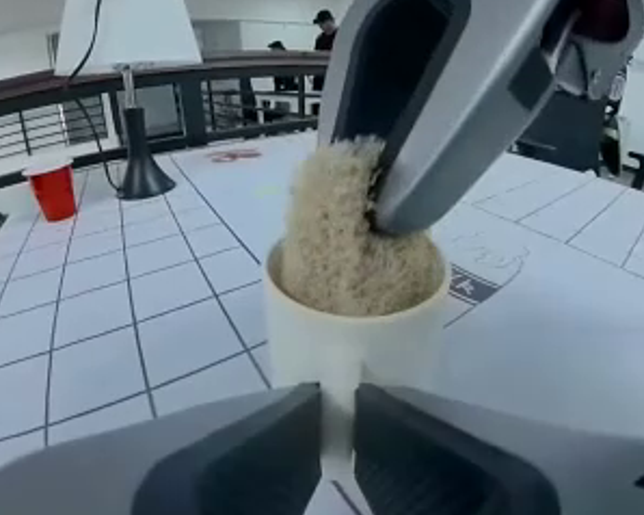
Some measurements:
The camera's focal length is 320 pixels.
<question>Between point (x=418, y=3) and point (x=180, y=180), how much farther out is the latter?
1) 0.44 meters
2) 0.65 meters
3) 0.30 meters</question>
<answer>1) 0.44 meters</answer>
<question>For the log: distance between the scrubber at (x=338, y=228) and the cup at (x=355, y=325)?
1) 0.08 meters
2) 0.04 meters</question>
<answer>2) 0.04 meters</answer>
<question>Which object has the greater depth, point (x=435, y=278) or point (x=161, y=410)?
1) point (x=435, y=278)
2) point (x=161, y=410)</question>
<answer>2) point (x=161, y=410)</answer>
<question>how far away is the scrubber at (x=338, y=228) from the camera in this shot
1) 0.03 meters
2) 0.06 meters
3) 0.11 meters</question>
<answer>3) 0.11 meters</answer>
